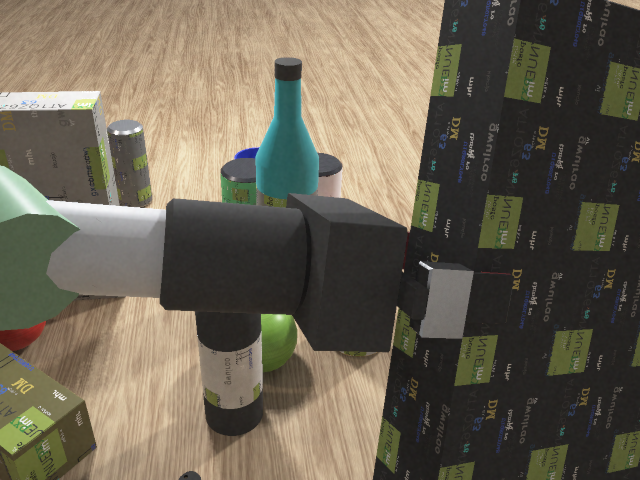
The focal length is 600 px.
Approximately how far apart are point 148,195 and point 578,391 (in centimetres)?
77.7

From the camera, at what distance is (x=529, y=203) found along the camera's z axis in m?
0.28

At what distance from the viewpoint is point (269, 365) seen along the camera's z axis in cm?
64.4

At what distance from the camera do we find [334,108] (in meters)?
1.37

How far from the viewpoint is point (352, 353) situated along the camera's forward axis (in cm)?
69.5

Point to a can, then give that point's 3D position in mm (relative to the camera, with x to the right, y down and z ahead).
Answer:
(130, 163), at (-290, -117, 917)

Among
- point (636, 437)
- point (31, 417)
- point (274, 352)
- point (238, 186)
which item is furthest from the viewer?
point (238, 186)

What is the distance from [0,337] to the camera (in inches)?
25.65

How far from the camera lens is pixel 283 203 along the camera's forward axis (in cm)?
70.8

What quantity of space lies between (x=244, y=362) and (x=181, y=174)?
1.950 feet

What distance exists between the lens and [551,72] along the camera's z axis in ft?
0.89

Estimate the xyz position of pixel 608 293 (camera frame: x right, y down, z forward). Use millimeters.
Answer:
(155, 29, 322)

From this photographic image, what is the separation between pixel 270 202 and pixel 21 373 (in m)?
0.32

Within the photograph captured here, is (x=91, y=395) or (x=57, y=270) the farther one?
(x=91, y=395)

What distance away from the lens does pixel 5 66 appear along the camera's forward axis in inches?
60.35

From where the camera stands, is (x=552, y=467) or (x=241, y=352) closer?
(x=552, y=467)

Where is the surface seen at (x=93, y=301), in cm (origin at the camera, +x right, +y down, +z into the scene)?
(-29.0, 7.9, 76.9)

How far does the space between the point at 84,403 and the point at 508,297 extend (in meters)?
0.42
